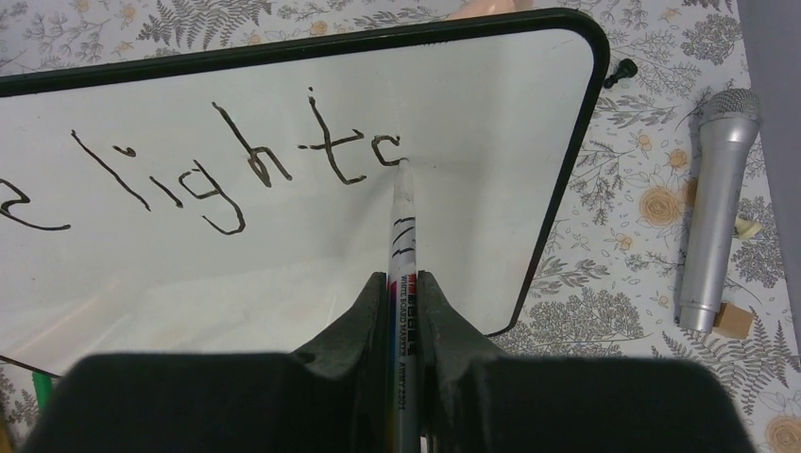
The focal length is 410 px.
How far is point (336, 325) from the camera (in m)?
0.092
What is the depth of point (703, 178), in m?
0.388
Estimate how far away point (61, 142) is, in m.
0.161
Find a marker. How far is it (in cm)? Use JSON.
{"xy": [401, 278], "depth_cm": 12.9}
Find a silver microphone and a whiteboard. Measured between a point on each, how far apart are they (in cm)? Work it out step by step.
Silver microphone: at (729, 122), depth ≈ 37.6 cm
Whiteboard: at (171, 257), depth ≈ 23.1 cm
Gap in the image plane ≈ 45.1 cm
Depth gap = 37.6 - 23.1 = 14.5 cm
Straight-line distance = √(gap in the image plane² + depth gap²) = √(45.1² + 14.5²) = 47.4 cm
